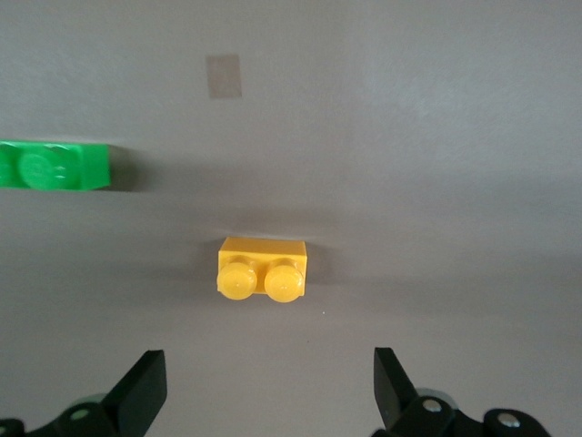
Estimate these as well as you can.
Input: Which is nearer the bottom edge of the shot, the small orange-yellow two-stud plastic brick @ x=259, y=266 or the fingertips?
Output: the fingertips
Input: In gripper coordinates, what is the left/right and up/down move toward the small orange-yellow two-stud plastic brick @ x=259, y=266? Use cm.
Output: 1.4 to the left and 2.3 up
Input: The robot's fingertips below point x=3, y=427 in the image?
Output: no
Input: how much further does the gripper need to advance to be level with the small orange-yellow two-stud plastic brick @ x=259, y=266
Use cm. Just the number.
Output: 8.9
